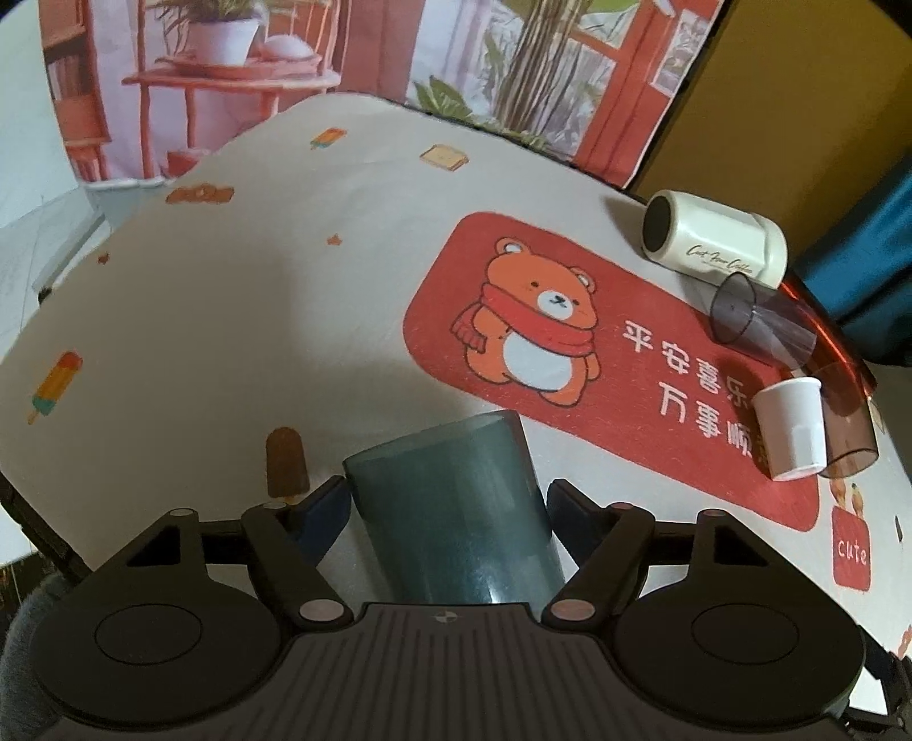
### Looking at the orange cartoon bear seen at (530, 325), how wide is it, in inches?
3.4in

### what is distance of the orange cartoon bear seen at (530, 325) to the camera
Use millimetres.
273mm

